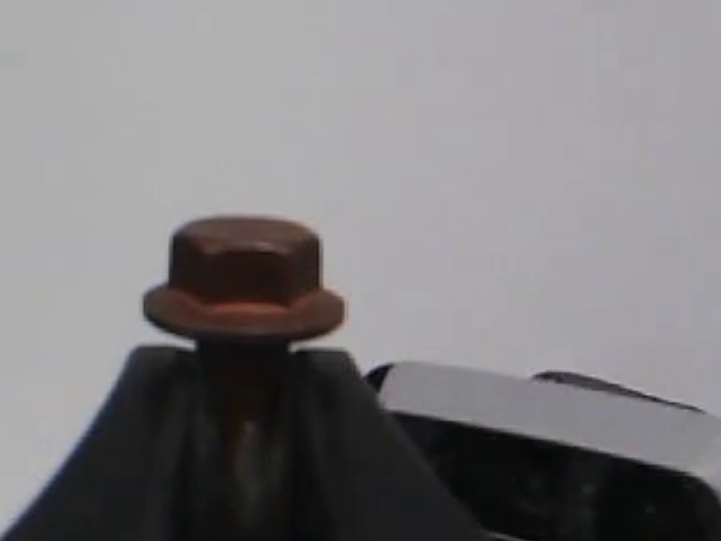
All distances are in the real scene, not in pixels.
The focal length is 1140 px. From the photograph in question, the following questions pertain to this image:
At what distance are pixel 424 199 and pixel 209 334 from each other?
1.849 feet

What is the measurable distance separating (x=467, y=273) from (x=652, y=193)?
4.30 inches

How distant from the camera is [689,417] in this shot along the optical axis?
220 mm

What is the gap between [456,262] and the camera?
0.67 m

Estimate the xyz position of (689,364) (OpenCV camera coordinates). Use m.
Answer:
(0.176, 0.048, 0.662)

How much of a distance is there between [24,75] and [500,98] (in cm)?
30.0

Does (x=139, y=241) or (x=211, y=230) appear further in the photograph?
(x=139, y=241)

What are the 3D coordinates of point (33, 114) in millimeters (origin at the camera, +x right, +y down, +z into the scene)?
(-209, -98, 710)

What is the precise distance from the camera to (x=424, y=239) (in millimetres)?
672

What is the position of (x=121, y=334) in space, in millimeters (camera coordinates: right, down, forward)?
(-155, 42, 740)

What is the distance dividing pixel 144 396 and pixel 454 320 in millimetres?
579

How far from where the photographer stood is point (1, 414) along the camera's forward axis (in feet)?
2.55

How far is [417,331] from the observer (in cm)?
68.3

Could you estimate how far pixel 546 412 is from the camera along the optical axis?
0.736ft

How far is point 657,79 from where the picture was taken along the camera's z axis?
2.036 ft

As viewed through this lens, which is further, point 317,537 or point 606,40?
point 606,40

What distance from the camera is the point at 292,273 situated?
0.368 feet

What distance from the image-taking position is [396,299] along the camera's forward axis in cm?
68.6

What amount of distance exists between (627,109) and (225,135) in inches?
9.03

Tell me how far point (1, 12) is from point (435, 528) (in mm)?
677
